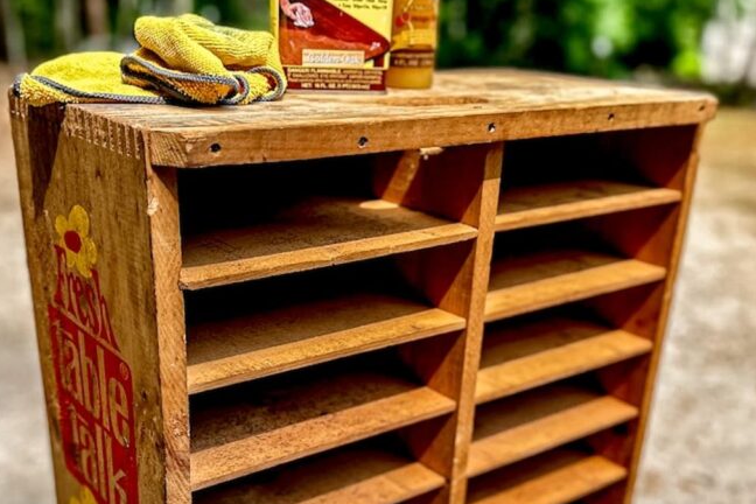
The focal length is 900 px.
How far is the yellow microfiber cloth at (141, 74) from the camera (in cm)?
98.9
